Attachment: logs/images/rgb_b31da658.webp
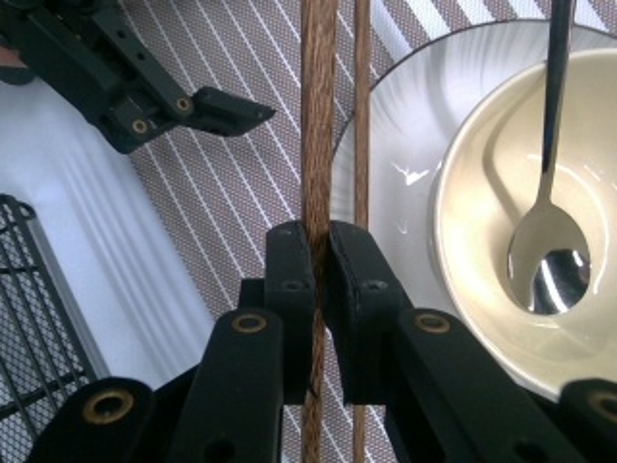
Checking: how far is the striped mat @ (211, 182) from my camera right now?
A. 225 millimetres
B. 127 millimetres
A
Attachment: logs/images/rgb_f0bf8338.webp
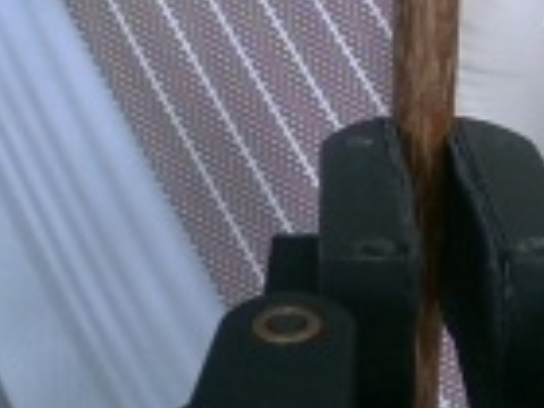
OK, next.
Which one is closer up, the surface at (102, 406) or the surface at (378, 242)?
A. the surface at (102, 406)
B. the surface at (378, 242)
B
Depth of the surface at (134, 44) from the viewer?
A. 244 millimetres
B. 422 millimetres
A
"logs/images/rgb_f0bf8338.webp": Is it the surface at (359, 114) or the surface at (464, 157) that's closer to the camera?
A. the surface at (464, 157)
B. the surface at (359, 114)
A
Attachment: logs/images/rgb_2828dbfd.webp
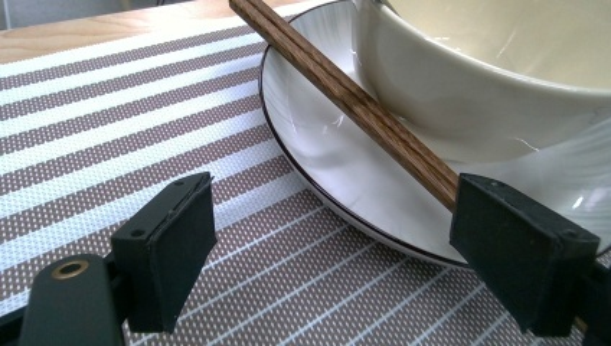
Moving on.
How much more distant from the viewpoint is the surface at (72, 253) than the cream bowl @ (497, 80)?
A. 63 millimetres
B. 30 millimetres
B
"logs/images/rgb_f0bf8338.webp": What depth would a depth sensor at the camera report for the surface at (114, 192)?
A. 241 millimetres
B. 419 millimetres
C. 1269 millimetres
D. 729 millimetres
A
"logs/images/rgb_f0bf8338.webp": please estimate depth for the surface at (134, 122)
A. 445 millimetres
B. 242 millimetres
B
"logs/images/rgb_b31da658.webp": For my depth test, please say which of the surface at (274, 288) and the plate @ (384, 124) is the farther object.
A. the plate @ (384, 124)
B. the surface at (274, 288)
A
